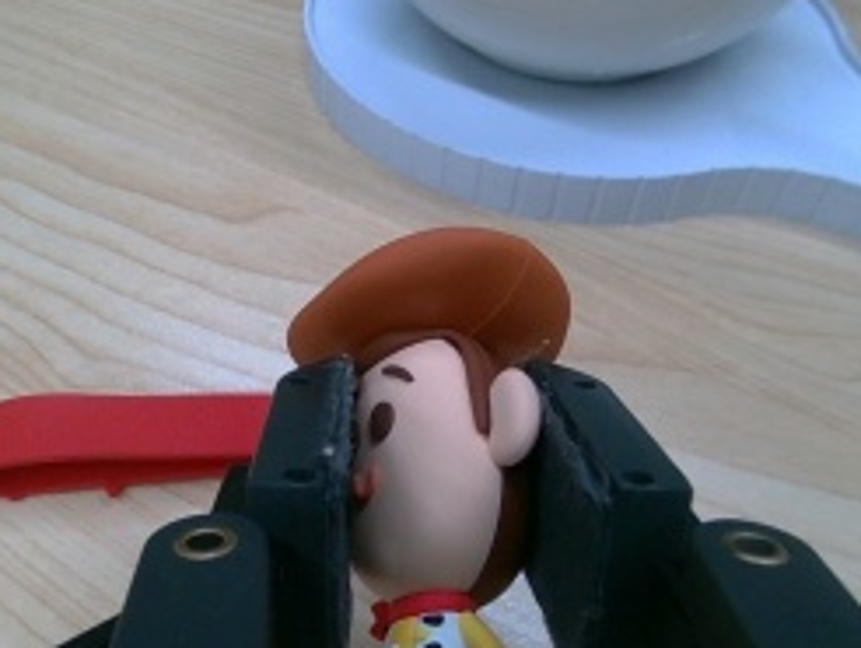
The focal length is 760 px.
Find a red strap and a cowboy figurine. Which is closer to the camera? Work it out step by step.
Red strap: pixel (57, 443), depth ~ 15.0 cm
Cowboy figurine: pixel (442, 309), depth ~ 10.1 cm
Compare the depths: 10.1 < 15.0
Answer: cowboy figurine
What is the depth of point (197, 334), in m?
0.18
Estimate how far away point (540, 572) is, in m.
0.09
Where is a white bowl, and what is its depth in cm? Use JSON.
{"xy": [579, 29], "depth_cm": 18.0}
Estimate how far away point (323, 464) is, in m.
0.08
